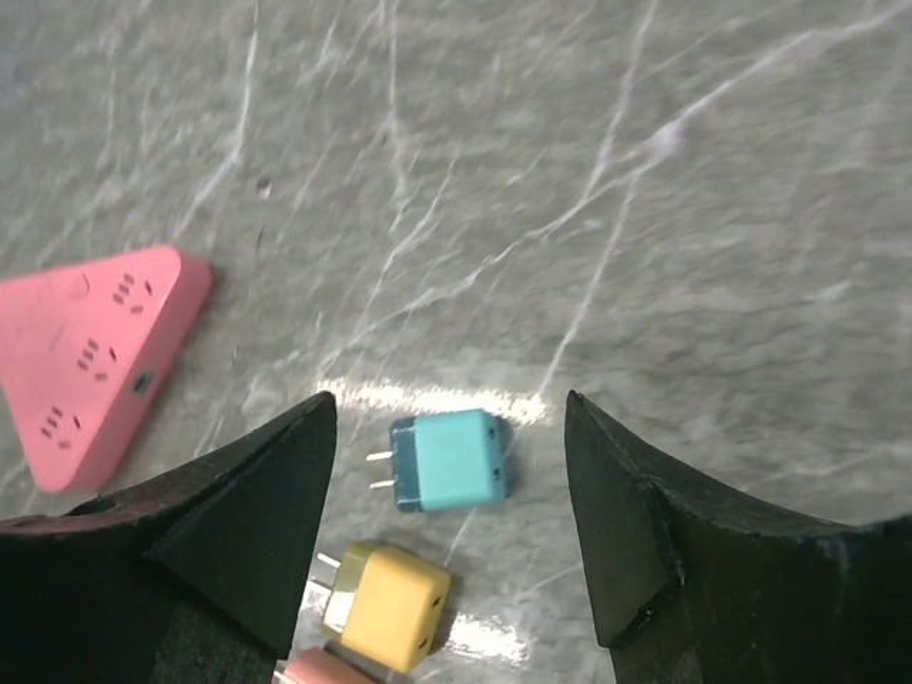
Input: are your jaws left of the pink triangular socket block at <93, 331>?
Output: No
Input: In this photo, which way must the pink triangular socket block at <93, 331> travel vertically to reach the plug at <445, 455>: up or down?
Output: down
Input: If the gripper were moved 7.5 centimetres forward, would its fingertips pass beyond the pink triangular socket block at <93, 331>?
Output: No
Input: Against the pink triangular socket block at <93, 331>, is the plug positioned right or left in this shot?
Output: right
